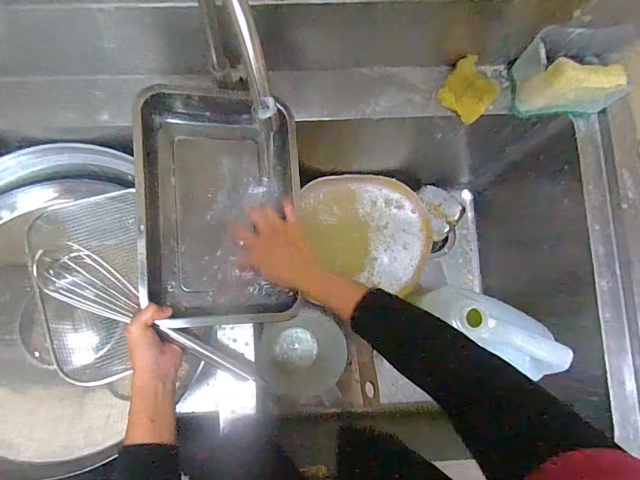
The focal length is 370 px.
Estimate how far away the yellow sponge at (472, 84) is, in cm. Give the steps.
Edges: (477, 56), (438, 101)
Physical span ≈ 8.8 cm
Span in pixels = √((477 − 438)² + (101 − 56)²) = 60 px
Depth = focal length × physical span ÷ span in pixels = 370 × 8.8 ÷ 60 = 54.3 cm
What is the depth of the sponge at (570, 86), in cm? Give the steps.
Edges: (516, 87), (628, 84)
Physical span ≈ 15.2 cm
Span in pixels = √((628 − 516)² + (87 − 84)²) = 112 px
Depth = focal length × physical span ÷ span in pixels = 370 × 15.2 ÷ 112 = 50.2 cm
